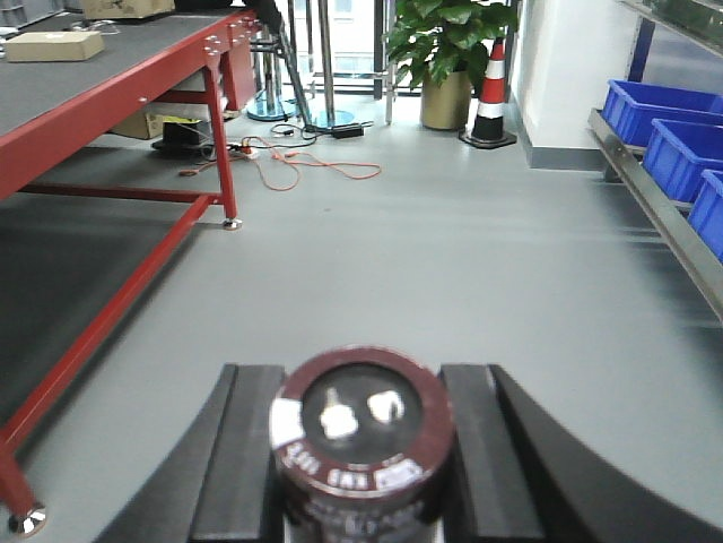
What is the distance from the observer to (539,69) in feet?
8.690

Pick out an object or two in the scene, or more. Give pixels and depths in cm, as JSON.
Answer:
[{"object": "cylindrical capacitor", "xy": [363, 425], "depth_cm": 9.3}]

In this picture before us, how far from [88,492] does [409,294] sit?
107.3 cm

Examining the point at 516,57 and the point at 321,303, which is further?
the point at 516,57

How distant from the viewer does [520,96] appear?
10.085 feet

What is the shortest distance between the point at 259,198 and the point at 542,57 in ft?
4.739

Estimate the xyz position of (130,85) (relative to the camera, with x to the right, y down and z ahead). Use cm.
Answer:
(-61.1, -44.3, 148.2)

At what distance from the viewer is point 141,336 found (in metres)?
1.742

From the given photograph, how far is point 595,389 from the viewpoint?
60.45 inches

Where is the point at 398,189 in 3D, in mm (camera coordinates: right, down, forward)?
(164, -295, 2574)

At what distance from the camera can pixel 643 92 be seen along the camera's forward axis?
223.7 cm

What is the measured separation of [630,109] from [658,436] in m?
1.196

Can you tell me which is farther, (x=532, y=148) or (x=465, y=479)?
(x=532, y=148)

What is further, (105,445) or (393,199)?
(393,199)

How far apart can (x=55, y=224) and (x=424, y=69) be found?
197.5 cm

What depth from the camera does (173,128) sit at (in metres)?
2.880

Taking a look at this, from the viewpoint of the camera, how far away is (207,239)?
7.315 feet

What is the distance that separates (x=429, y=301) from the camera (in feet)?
6.125
